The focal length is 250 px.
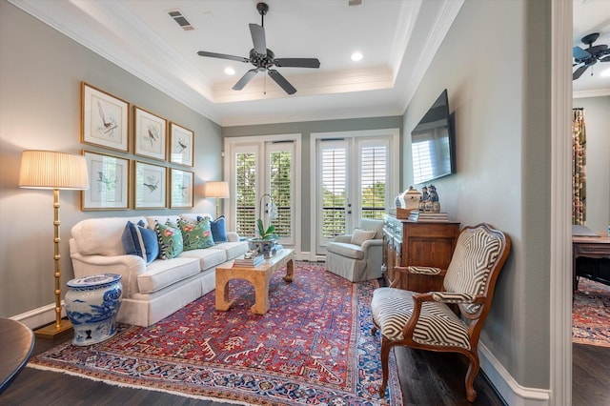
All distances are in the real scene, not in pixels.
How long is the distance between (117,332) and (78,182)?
1.41m

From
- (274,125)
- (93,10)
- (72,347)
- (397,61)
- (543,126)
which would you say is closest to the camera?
(543,126)

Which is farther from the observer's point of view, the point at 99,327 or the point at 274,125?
the point at 274,125

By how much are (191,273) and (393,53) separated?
3.98m

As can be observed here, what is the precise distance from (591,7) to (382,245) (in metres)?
3.32

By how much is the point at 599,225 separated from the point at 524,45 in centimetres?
447

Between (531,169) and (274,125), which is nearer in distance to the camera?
(531,169)

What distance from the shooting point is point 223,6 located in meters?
2.76

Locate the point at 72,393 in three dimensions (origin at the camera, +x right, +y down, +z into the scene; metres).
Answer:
(-1.43, 1.17, 1.54)

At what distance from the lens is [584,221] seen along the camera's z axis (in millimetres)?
3953

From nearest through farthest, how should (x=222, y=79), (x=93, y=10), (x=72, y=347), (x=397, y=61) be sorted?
(x=72, y=347) < (x=93, y=10) < (x=397, y=61) < (x=222, y=79)

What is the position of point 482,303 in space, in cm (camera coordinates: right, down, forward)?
(105, 59, 147)

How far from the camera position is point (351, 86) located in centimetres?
417

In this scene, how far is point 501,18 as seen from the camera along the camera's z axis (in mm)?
1582

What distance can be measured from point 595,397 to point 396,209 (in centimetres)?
175

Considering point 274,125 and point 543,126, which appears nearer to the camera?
point 543,126

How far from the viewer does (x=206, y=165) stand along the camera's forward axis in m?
5.01

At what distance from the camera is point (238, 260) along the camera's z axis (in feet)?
9.27

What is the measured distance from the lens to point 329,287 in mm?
3506

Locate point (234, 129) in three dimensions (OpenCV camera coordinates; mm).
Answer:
(-1539, -1623, 5496)

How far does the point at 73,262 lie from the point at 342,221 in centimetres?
402

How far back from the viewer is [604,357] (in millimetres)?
1918

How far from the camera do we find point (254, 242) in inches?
123
